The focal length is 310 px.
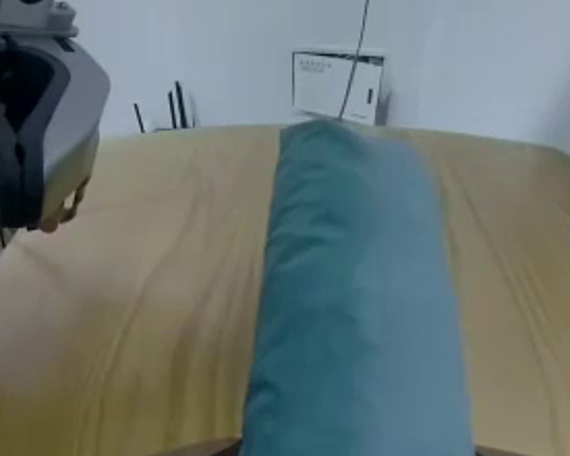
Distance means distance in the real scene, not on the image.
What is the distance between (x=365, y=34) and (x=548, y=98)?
2.207 ft

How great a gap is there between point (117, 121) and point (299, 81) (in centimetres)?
72.7

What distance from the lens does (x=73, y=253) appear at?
0.26 m

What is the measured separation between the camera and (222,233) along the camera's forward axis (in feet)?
0.85

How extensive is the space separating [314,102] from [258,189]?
2.777 feet

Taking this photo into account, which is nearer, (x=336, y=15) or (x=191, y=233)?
(x=191, y=233)

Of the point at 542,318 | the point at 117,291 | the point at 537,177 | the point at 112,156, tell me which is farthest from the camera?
the point at 112,156

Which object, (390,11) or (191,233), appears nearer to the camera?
(191,233)

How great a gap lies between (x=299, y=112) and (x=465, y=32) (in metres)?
0.61

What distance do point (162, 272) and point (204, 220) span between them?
60 mm

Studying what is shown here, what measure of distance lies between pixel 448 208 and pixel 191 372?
0.25 metres

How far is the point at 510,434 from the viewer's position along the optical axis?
0.11 meters

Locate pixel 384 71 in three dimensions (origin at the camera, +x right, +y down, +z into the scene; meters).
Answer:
(0.290, -0.503, 0.930)

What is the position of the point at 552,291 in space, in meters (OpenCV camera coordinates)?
(0.202, 0.041, 0.180)

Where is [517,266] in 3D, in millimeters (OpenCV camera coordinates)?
(182, 24, 203)

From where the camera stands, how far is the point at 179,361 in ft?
0.58

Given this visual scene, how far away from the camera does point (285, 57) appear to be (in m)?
0.98

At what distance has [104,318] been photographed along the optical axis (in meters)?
0.21

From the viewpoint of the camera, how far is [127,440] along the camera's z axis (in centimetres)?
14.1

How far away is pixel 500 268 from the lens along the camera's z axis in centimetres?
20.4

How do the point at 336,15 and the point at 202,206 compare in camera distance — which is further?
the point at 336,15

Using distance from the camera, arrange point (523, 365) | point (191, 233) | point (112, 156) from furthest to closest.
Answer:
point (112, 156), point (191, 233), point (523, 365)

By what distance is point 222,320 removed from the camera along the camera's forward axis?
0.642 feet
